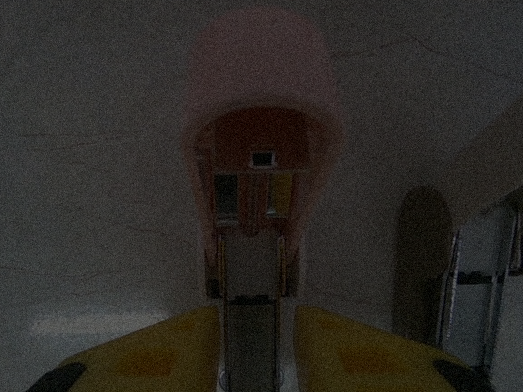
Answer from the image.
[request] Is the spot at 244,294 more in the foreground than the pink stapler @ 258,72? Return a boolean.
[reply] False
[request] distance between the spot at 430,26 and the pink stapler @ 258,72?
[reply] 9.2 centimetres.
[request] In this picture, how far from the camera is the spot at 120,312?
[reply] 11.3 centimetres.
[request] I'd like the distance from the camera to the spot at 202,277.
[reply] 9.0 centimetres.
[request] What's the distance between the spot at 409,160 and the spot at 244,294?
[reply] 6.6 centimetres.
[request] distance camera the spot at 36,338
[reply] 11.2 centimetres.
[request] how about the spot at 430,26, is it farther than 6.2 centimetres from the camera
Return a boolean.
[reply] True
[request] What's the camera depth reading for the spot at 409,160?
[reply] 11.3 centimetres.
